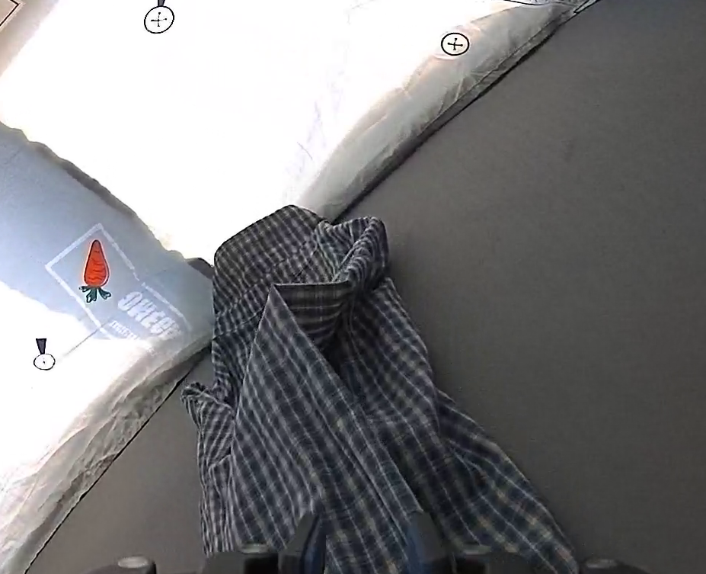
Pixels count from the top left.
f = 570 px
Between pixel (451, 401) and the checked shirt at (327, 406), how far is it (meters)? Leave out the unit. 0.077
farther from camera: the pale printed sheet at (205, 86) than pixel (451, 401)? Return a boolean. True
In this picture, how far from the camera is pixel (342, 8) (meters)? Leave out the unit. 0.511
